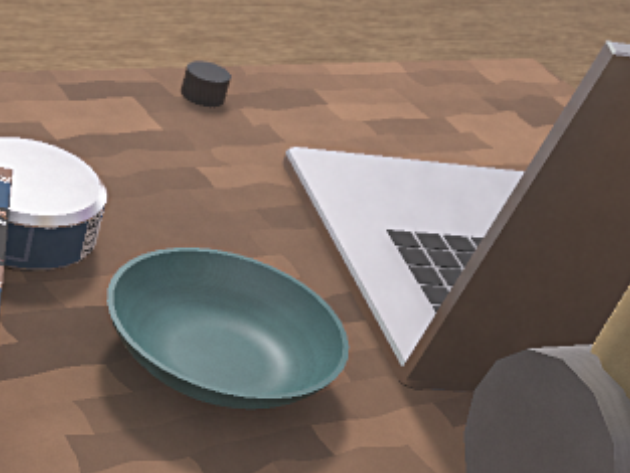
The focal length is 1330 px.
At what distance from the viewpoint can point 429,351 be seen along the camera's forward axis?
662mm

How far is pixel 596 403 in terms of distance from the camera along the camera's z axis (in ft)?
1.55

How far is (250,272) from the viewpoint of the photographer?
0.69 m

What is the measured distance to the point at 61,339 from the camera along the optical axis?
633mm

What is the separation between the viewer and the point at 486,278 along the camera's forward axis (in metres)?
0.63

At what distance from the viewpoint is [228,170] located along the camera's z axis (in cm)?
82.9

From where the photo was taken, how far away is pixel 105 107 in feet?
2.80

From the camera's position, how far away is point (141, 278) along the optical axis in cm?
66.1
